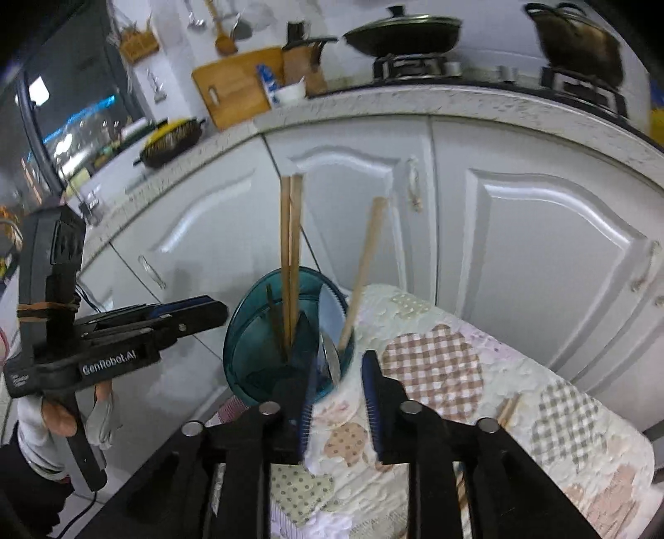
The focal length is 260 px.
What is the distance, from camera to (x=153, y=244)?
46.7 centimetres

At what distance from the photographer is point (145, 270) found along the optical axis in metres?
0.471

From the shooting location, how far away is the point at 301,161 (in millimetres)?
559

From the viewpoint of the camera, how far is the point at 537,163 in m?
0.232

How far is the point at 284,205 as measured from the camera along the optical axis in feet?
0.639

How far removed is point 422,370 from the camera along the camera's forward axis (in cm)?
27.4

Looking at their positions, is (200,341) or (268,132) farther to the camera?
(200,341)

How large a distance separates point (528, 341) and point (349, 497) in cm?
51.3

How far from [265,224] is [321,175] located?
0.753 ft

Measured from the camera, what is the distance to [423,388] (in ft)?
0.852

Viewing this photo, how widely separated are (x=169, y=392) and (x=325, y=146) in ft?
2.576

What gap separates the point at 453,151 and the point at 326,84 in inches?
28.88

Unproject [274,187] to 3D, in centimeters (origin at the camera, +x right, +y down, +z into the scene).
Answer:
(-16.9, -29.9, 66.1)

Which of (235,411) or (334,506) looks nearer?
(334,506)

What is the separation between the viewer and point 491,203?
1.097 feet

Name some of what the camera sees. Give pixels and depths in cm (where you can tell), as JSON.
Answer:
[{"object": "ladle", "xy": [361, 270]}, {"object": "teal cup", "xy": [248, 331], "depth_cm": 23.6}, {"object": "quilted table", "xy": [477, 373], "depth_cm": 24.9}]

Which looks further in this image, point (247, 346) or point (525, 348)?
point (525, 348)

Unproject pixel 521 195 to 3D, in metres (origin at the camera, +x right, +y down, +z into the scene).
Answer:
(0.278, -0.146, 0.285)
